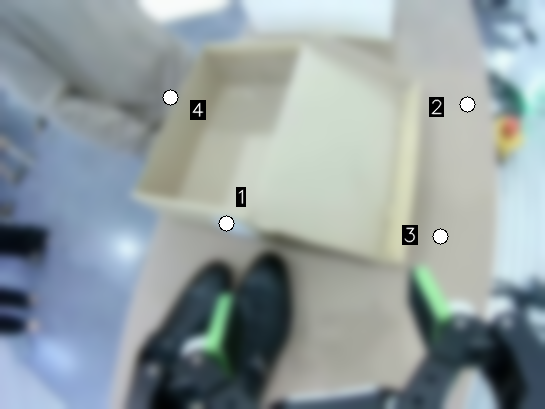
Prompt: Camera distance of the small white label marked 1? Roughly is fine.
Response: 44 centimeters

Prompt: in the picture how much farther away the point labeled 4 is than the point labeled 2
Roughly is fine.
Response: 24 centimeters

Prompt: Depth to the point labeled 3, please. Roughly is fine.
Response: 43 centimeters

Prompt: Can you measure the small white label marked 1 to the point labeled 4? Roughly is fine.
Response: 47 centimeters

